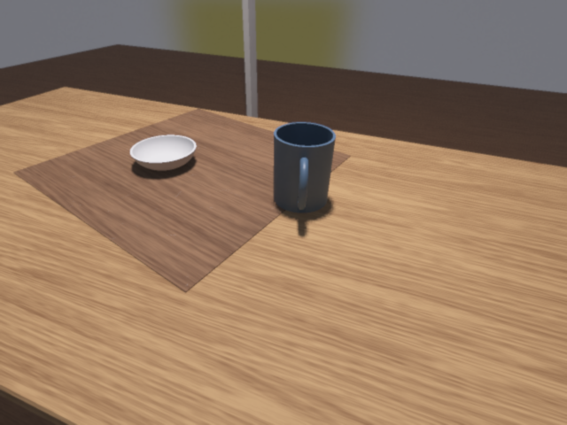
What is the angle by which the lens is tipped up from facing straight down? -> 53°.
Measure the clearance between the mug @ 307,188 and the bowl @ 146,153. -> 14.5cm.
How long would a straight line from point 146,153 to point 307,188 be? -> 29.5cm.
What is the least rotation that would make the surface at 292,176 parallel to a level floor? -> 90°.
